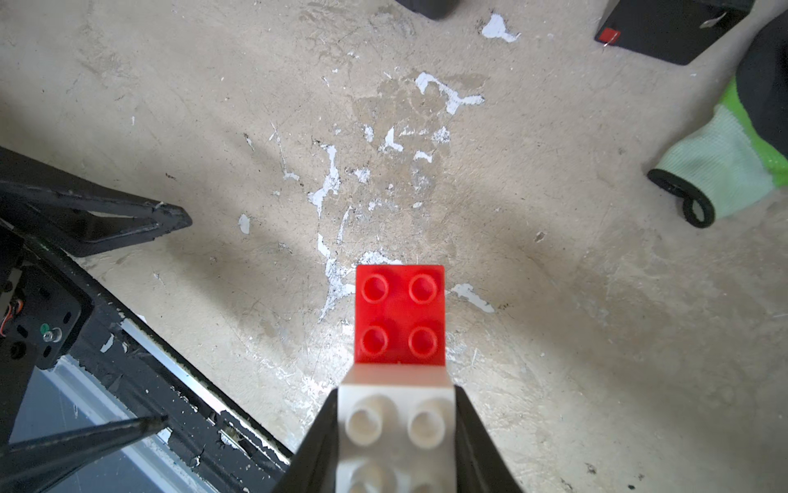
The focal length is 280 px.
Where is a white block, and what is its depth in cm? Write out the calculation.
Location: (395, 406)
Edge pixels: (339, 428), (454, 428)
Apparent size = 454 - 339 = 115 px
Physical size ≈ 3.0 cm
Distance = focal length * physical size / apparent size = 280 * 3.0 / 115 = 7.3 cm
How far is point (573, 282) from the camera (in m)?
0.214
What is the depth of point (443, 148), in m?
0.235
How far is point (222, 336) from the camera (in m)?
0.251
